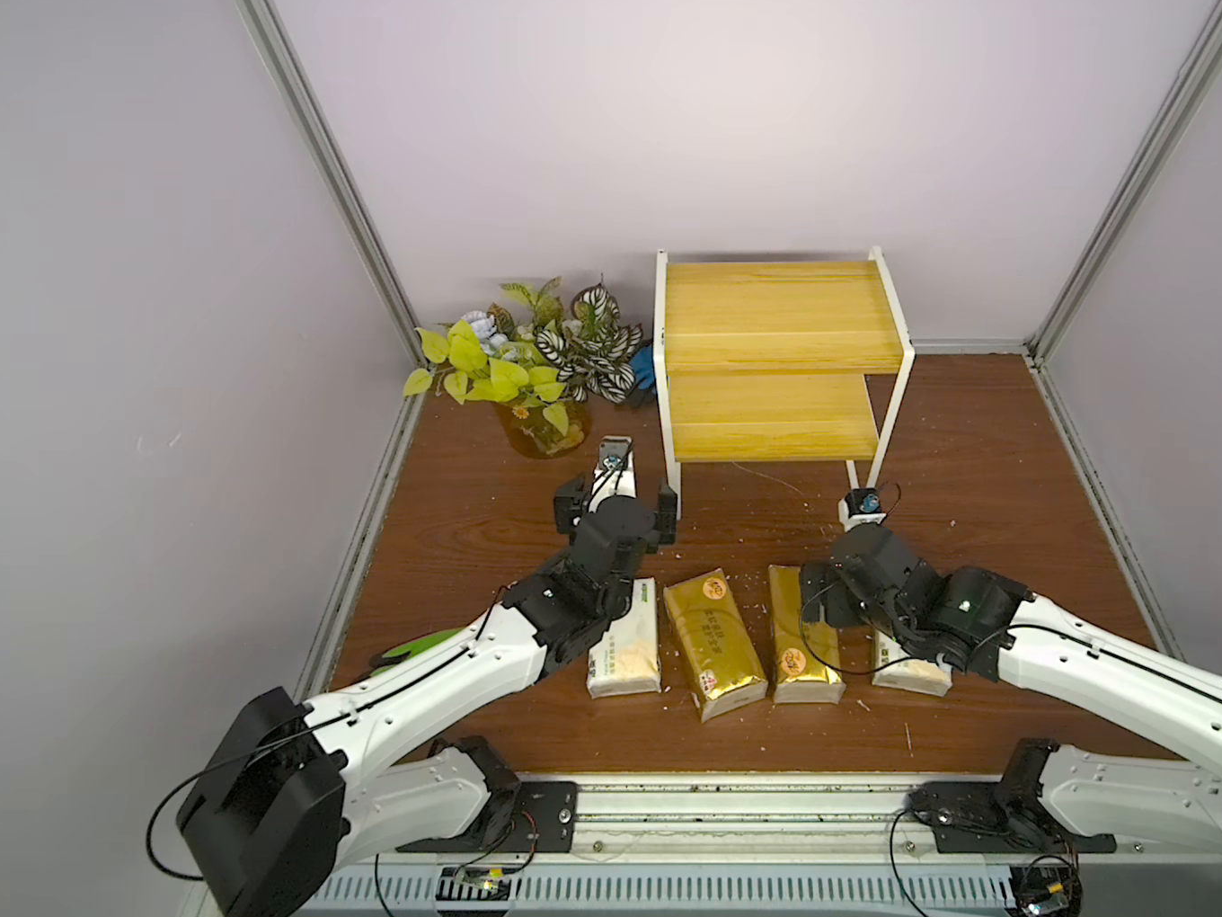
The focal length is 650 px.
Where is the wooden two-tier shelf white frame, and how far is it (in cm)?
(769, 363), 76.4 cm
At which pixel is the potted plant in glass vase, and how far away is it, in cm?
(543, 354), 85.0 cm
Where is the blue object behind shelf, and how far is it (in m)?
(645, 378), 1.154 m
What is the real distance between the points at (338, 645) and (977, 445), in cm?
102.1
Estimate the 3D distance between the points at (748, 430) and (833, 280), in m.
0.23
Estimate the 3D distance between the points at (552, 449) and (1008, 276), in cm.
83.5
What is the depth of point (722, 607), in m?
0.85
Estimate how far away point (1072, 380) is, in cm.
118.9
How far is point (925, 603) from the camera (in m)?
0.59
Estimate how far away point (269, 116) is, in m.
0.89
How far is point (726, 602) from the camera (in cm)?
85.5
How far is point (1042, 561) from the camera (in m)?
0.97
